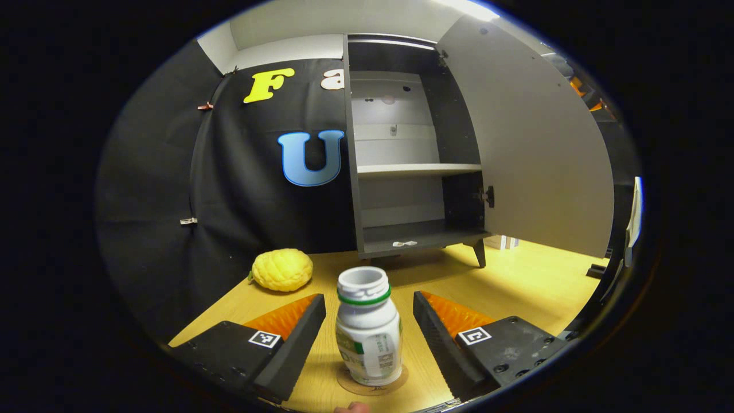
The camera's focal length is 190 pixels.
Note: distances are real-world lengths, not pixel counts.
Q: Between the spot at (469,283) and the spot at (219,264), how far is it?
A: 43.8 inches
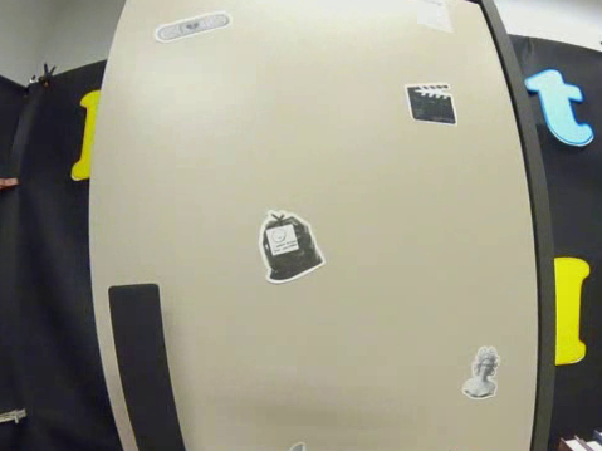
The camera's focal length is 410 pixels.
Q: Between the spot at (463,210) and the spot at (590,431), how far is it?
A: 37.7 inches
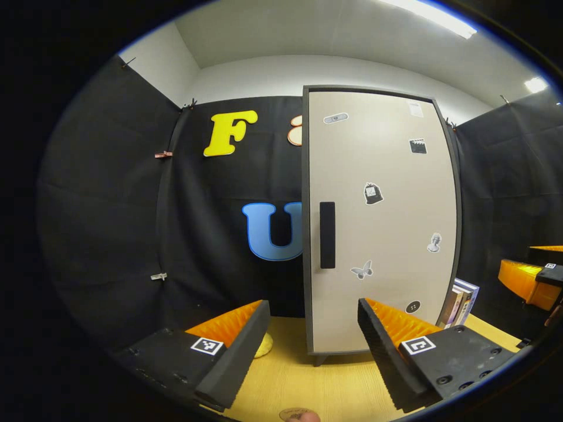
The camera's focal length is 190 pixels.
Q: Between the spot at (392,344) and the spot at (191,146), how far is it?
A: 44.4 inches
